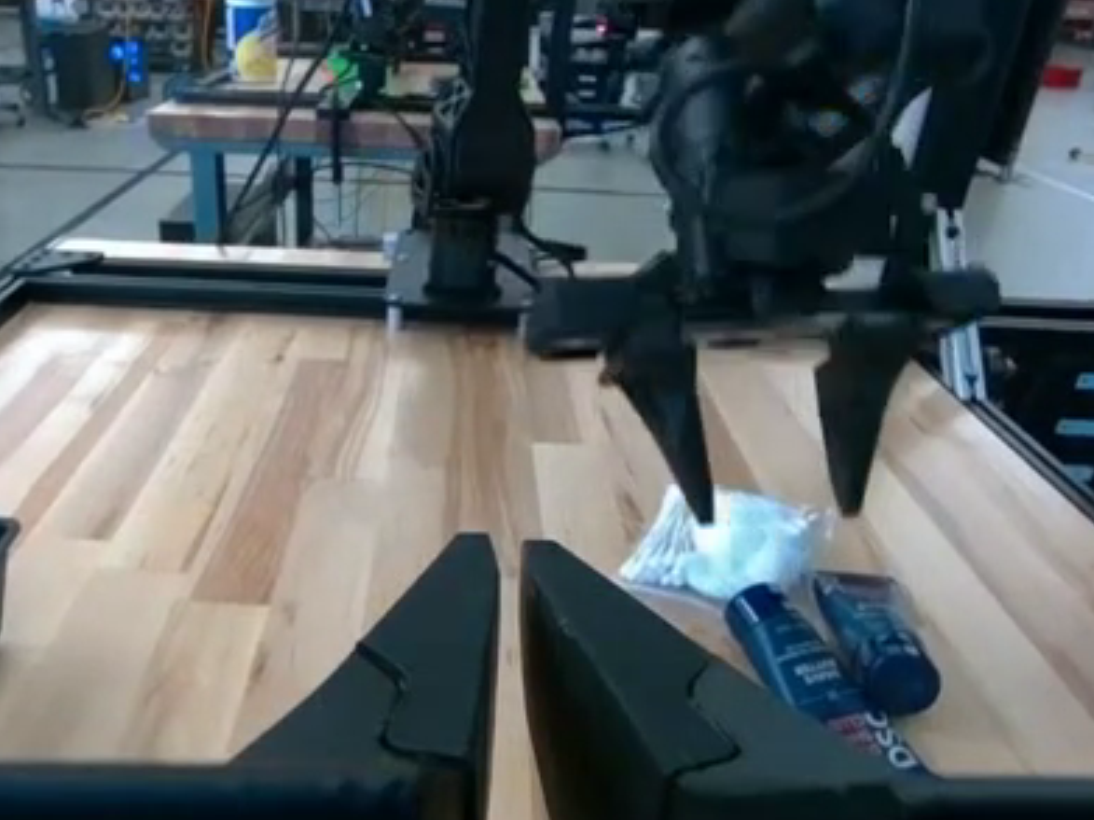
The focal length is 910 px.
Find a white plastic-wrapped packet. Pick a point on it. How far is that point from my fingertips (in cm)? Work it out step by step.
Where the fingertips would meet: pixel (507, 595), depth ~ 11.0 cm
White plastic-wrapped packet: pixel (756, 549), depth ~ 43.5 cm
Ahead = object depth - fingertip depth = 43.5 - 11.0 = 32.5 cm
Right of the fingertips ~ 15.0 cm
Down from the fingertips ~ 3.5 cm
Distance = sqrt(ahead**2 + right**2 + down**2) = sqrt(32.5**2 + 15.0**2 + 3.5**2) = 36.0 cm
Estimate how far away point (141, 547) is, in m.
0.462
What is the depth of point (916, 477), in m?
0.549
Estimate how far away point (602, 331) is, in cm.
35.4
